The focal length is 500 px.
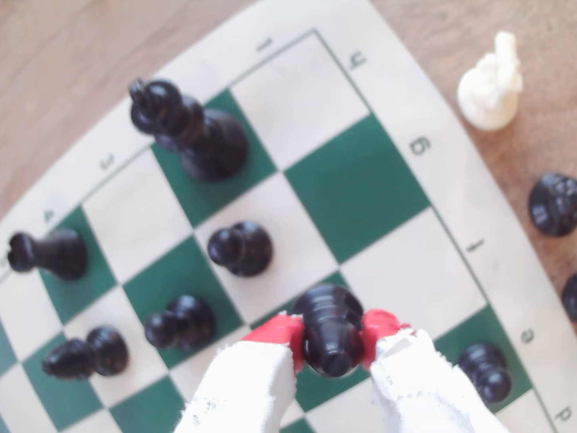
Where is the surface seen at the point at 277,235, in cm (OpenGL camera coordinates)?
(-0.4, -0.6, -16.8)

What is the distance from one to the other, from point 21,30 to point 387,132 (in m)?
0.193

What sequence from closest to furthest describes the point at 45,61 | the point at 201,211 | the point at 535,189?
the point at 535,189, the point at 201,211, the point at 45,61

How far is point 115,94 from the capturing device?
0.185 meters

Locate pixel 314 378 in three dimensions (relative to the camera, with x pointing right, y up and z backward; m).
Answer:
(0.009, -0.056, -0.163)

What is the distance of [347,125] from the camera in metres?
0.166

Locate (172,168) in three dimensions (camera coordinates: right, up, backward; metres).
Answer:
(-0.043, 0.018, -0.177)

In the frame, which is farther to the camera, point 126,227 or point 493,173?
point 126,227

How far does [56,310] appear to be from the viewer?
0.605ft

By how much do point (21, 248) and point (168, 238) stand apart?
0.058m

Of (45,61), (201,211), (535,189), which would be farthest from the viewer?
(45,61)

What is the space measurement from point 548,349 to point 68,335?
187 mm

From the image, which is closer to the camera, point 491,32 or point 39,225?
point 491,32

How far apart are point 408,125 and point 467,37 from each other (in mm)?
43

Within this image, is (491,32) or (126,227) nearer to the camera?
(491,32)

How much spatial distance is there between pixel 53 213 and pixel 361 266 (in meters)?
0.128

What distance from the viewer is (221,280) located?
17.1 centimetres

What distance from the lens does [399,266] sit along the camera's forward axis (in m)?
0.160

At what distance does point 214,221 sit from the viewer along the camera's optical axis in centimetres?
17.3

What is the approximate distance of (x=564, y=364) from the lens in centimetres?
14.6

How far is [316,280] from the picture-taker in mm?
165

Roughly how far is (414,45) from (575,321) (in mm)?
115

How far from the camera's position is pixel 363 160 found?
0.164 metres
